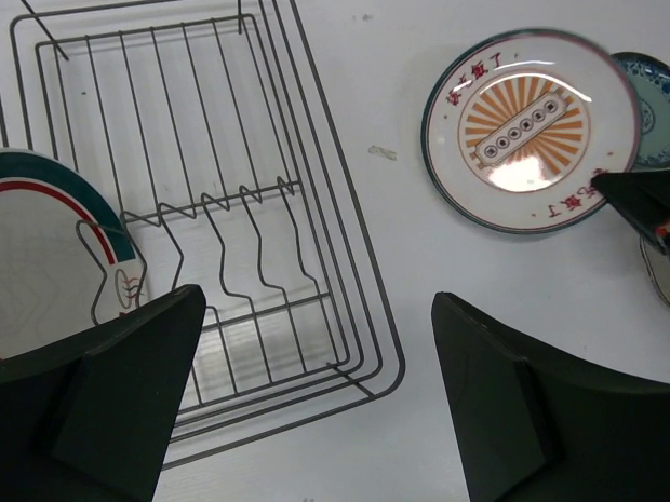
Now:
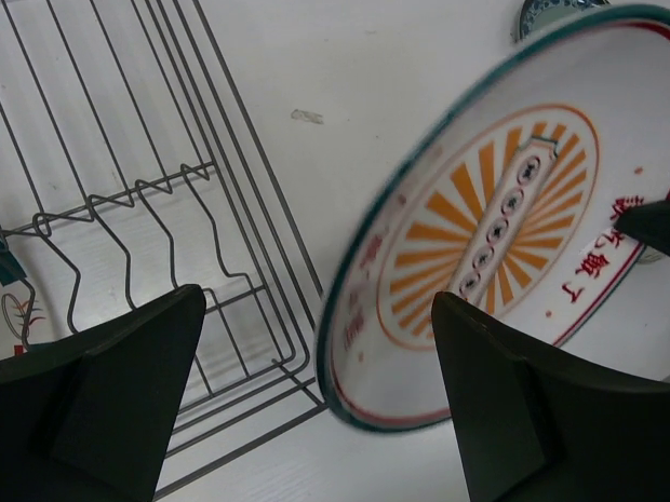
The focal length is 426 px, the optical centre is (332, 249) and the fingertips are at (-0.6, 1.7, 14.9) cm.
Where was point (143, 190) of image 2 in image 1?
[244, 196]
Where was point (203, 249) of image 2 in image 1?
[281, 254]
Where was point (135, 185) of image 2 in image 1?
[238, 191]
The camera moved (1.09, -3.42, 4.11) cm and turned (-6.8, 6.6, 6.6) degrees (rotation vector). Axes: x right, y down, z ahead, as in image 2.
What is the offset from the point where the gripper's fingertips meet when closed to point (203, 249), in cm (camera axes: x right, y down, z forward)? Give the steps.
Match in image 1: (281, 254)
Lens distortion: small
Without the rotation = (281, 254) rotated by (6.8, -6.6, -6.6) degrees = (228, 212)
Disparity in y = 212 - 249 = -37 px
Pixels from centre = 212 - 249 = -37 px
Depth = (focal length * move down - pixels from centre * move ahead) / disparity = (426 * (-3.42) - (-37) * 4.11) / (-37) = (-1456.92 - (-152.07)) / (-37) = -1304.85 / (-37) = 35.3 cm
Right of the camera = (x - centre x) * depth / focal length = (203 - 332) * 35.3 / 426 = -10.7 cm
Down from the camera = (y - centre y) * depth / focal length = (249 - 249) * 35.3 / 426 = 0.0 cm
From the fingertips = (right, down, depth) - fingertips = (-10.7, 0.0, 35.3) - (-0.6, 1.7, 14.9) = (-10.1, -1.7, 20.4) cm
Is that point where the fingertips would close? no
